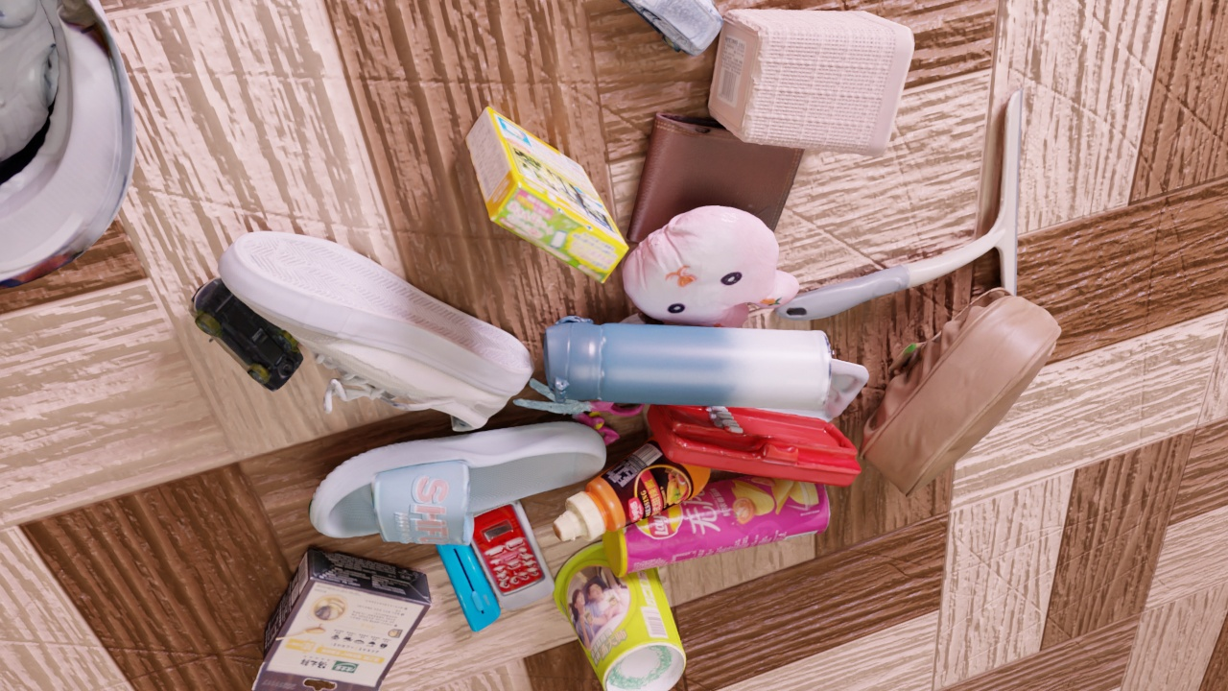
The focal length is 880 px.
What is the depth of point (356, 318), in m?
0.597
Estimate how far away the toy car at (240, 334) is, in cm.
62.6
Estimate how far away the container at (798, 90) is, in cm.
62.9
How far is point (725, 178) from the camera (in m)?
0.668
